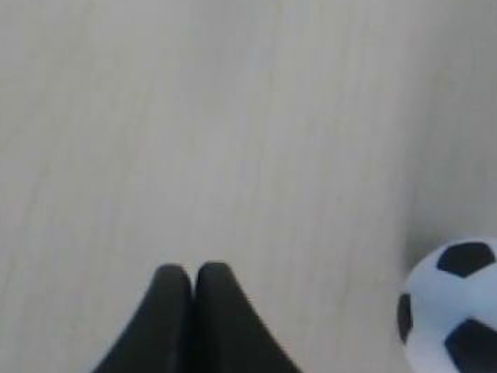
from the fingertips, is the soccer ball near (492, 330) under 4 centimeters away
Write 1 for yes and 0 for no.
0
